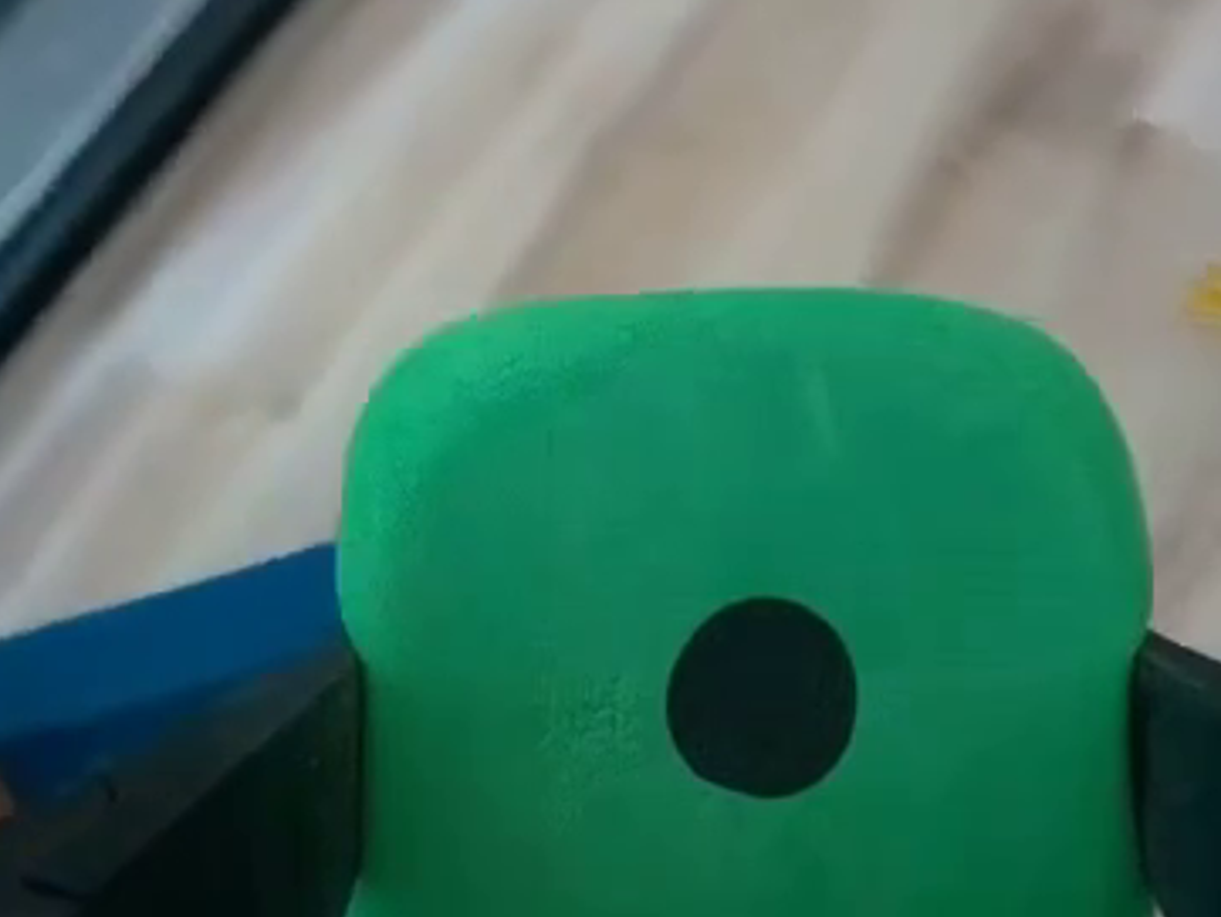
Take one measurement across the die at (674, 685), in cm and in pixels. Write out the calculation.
Real span ≈ 6.9 cm
Opposite edges: (370, 685), (1127, 685)
Span in the image = 1127 − 370 = 757 px
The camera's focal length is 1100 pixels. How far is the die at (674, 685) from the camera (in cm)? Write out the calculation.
Depth = focal length × real span / span in the image = 1100 × 6.9 / 757 = 10.0 cm
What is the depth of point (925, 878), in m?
0.096
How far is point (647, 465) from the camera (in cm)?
9.9
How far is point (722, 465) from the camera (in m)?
0.099
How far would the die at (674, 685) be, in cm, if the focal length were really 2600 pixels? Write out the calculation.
Depth = focal length × real span / span in the image = 2600 × 6.9 / 757 = 23.7 cm
